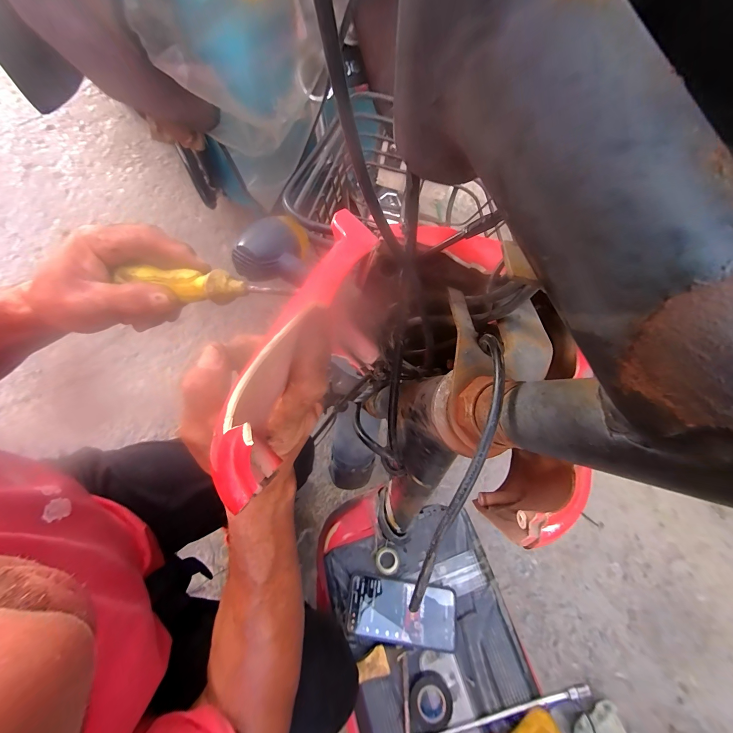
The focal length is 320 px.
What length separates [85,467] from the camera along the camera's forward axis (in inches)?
18.12

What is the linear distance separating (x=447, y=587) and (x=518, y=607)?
0.51 m

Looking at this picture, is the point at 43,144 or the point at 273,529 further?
the point at 43,144

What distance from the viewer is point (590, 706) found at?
2.423 feet

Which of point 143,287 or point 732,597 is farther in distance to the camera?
point 732,597

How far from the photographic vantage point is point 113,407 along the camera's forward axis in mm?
956

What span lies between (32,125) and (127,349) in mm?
1459

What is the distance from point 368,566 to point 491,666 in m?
0.23

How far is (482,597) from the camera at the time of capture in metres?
0.50

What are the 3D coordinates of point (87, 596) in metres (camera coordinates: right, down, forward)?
(-0.214, 0.177, 0.242)

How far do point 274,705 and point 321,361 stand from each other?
0.30 m

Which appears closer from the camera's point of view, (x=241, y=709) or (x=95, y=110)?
(x=241, y=709)

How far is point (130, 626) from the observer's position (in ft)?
0.83

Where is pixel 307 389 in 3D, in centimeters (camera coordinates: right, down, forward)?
(-3.3, 1.3, 17.8)

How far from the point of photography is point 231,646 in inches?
10.53

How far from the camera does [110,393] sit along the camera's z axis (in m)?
0.98

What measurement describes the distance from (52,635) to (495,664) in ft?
1.81

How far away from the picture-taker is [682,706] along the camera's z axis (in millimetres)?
756

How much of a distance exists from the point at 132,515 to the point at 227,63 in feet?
2.32

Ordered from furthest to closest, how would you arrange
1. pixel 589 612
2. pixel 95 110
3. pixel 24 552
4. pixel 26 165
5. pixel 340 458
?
pixel 95 110
pixel 26 165
pixel 589 612
pixel 340 458
pixel 24 552

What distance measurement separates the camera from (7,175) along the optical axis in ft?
4.53

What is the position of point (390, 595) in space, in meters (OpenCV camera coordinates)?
(0.036, 0.354, 0.488)

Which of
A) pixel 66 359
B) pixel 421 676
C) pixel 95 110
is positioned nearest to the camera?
pixel 421 676
